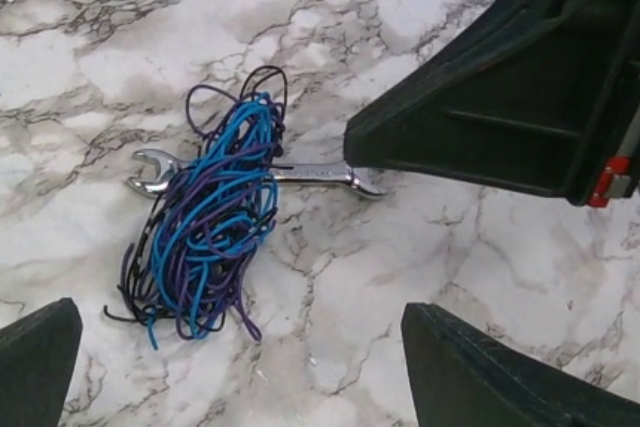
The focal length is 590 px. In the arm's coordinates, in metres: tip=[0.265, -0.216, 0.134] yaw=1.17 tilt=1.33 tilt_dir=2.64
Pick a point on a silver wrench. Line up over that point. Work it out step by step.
Silver wrench: pixel (317, 176)
Going straight down, the gripper lands at: (150, 398)
Error right in the picture ≈ 0.079 m
Error up in the picture ≈ 0.124 m
Picture right, in the arm's axes = (cos(yaw), sin(yaw)) = (cos(1.17), sin(1.17)) = (0.390, 0.921)
Picture up, in the arm's axes = (-sin(yaw), cos(yaw)) = (-0.921, 0.390)
Move = error right × picture right + error up × picture up = 0.079 × (0.390, 0.921) + 0.124 × (-0.921, 0.390) = (-0.083, 0.121) m
New position = tip + move = (0.265, -0.216) + (-0.083, 0.121) = (0.182, -0.095) m
Length of the move = √((-0.083)² + 0.121²) = 0.147 m
Already lined up (within 0.02 m)? 0.147 ≥ 0.02, so no
